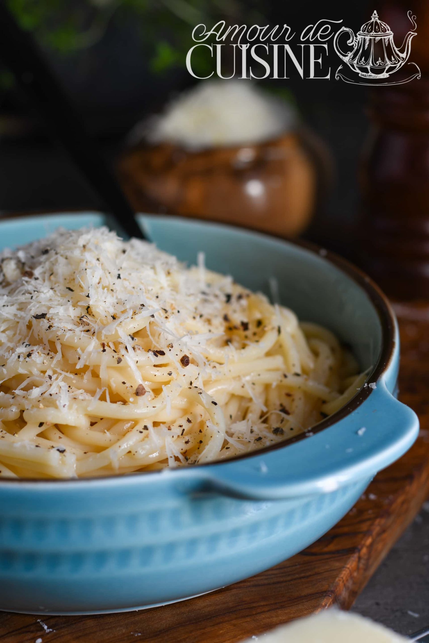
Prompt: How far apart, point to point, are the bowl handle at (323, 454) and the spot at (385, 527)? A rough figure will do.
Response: About 9 centimeters.

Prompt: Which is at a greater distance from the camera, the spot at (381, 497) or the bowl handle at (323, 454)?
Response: The farther one is the spot at (381, 497).

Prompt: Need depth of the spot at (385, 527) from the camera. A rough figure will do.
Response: Around 43 centimeters.

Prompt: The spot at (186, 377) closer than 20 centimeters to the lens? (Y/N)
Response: N

